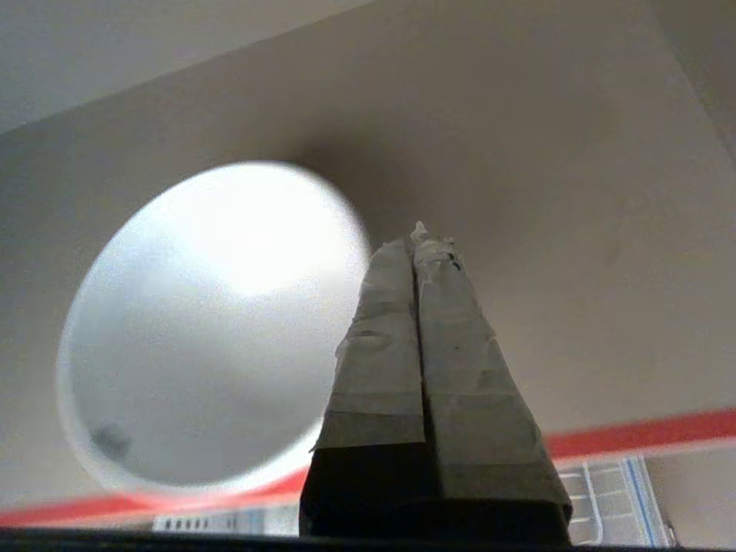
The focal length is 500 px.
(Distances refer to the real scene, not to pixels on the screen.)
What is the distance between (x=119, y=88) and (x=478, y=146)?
25.9cm

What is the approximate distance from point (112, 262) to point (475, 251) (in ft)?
0.519

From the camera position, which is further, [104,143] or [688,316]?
[104,143]

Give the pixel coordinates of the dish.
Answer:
(208, 322)

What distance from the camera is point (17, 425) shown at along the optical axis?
0.834ft

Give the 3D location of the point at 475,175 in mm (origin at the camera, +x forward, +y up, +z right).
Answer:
(241, 49, 53)

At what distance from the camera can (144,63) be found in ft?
1.103

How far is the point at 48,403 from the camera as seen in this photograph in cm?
25.6

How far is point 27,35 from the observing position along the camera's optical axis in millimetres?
313

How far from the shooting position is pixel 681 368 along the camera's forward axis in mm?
175

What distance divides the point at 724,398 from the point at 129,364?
22.3 centimetres

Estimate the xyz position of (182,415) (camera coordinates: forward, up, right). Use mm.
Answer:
(194, -55, -73)

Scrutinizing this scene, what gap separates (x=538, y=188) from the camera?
0.227m

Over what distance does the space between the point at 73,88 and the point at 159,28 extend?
3.11 inches

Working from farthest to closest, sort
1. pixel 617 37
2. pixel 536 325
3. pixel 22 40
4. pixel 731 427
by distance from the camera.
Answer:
pixel 22 40 → pixel 617 37 → pixel 536 325 → pixel 731 427

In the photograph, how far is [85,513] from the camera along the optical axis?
0.221m

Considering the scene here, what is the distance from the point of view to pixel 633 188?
8.36 inches

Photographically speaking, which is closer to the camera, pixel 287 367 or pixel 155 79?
pixel 287 367
